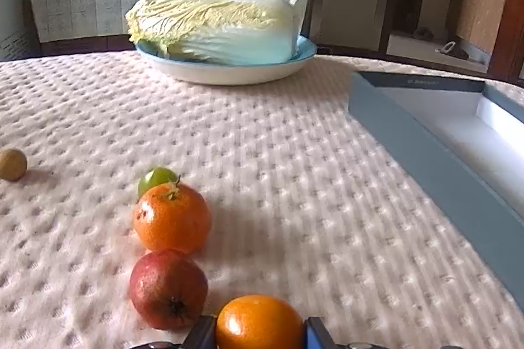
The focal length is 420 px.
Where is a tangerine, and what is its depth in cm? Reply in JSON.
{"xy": [172, 224], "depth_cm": 19.8}
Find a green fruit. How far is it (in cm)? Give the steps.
Location: (154, 178)
Endpoints: (138, 186), (173, 171)
Size in pixels = √((173 − 138)² + (186 − 171)²) = 38 px
True size ≈ 2.2 cm
Depth = focal length × true size / size in pixels = 420 × 2.2 / 38 = 24.3 cm
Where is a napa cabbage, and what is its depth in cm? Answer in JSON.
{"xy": [217, 30], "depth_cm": 40.1}
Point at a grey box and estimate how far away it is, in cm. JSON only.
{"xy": [446, 158], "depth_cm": 24.7}
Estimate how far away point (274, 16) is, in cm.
39.5
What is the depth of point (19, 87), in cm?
39.6
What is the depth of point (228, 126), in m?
0.336
